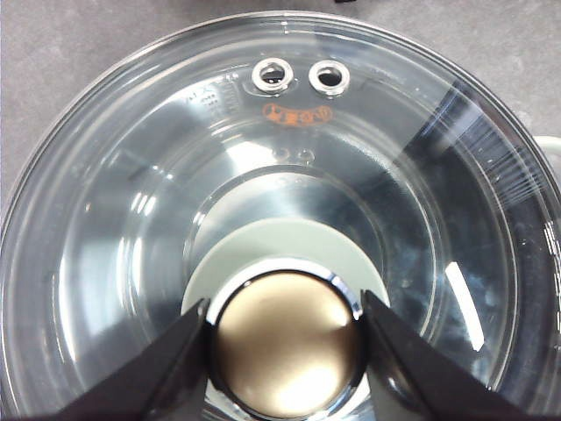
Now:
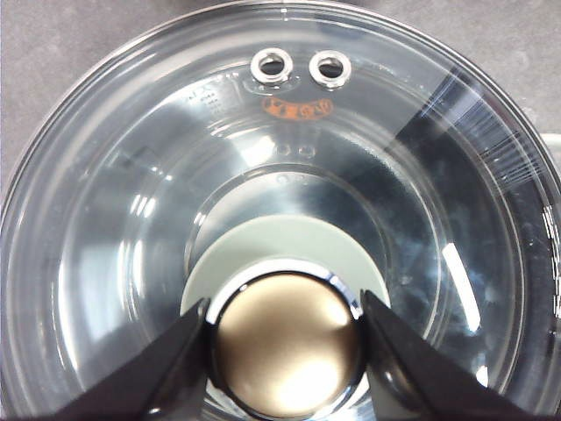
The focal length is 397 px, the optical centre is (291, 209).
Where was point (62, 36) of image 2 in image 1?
[64, 37]
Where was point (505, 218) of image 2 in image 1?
[499, 218]
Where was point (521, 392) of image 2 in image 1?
[513, 389]
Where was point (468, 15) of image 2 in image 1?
[464, 20]
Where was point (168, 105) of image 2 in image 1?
[169, 105]
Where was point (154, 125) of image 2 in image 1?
[156, 125]
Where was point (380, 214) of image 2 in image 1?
[377, 215]
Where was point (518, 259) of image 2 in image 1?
[511, 257]
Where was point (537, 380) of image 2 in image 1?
[530, 376]
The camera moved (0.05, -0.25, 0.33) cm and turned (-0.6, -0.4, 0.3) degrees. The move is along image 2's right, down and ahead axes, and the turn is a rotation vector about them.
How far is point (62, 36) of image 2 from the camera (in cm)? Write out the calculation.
Match in image 1: (64, 37)
Lens distortion: small
Without the rotation = (64, 37) rotated by (0.6, 0.4, -0.3) degrees = (66, 34)
Shift in x = 66 − 62 = 4 px, too small to triangulate
Depth ≈ 30.6 cm
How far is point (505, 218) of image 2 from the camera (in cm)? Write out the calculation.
Match in image 1: (499, 218)
Lens distortion: small
Without the rotation = (499, 218) rotated by (0.6, 0.4, -0.3) degrees = (503, 213)
Shift in y = 213 − 218 = -5 px, too small to triangulate
Depth ≈ 17.3 cm
